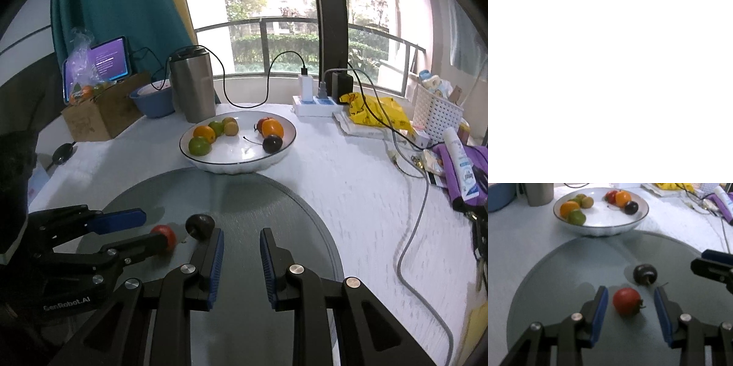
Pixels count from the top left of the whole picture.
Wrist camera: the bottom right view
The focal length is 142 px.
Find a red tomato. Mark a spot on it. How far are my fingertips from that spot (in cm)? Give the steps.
Where the fingertips would meet: pixel (629, 292), depth ≈ 13.1 cm
Red tomato: pixel (627, 301), depth ≈ 12.7 cm
Ahead = object depth - fingertip depth = 12.7 - 13.1 = -0.4 cm
Right of the fingertips ≈ -0.2 cm
Down from the fingertips ≈ 0.7 cm
Total distance = √(ahead² + right² + down²) = √((-0.4)² + (-0.2)² + 0.7²) = 0.8 cm
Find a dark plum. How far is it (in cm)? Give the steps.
Location: (645, 273)
Opposite edges: (632, 274), (657, 274)
Apparent size = 657 - 632 = 25 px
Actual size ≈ 2.8 cm
Distance = focal length × actual size / apparent size = 142 × 2.8 / 25 = 15.9 cm
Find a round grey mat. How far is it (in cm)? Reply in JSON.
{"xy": [566, 286], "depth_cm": 15.1}
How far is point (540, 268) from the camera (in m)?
0.16
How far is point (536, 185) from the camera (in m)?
0.23
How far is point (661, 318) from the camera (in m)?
0.09
